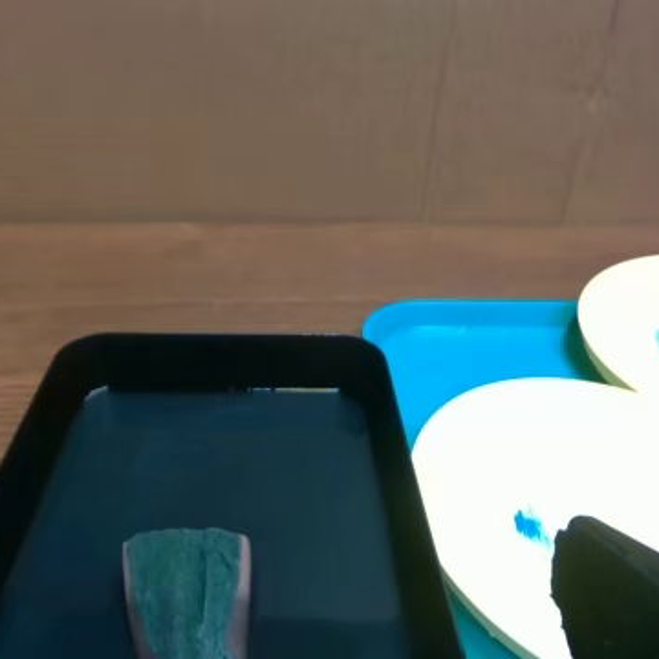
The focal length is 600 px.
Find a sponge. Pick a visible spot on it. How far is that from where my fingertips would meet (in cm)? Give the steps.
Where the fingertips would meet: at (264, 541), depth ≈ 9.5 cm
Sponge: at (183, 564), depth ≈ 23.7 cm
Forward = object depth − fingertip depth = 23.7 − 9.5 = 14.2 cm
Right of the fingertips ≈ -3.4 cm
Down from the fingertips ≈ 6.0 cm
Distance = √(forward² + right² + down²) = √(14.2² + (-3.4)² + 6.0²) = 15.8 cm
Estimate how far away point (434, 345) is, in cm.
41.7
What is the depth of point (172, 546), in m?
0.244
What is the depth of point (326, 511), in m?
0.293
